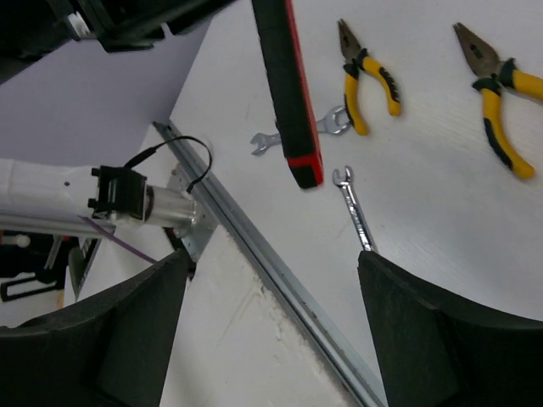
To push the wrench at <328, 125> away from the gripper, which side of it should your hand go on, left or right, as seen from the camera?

left

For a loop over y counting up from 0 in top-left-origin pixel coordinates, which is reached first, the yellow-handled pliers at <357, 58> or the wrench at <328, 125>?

the yellow-handled pliers

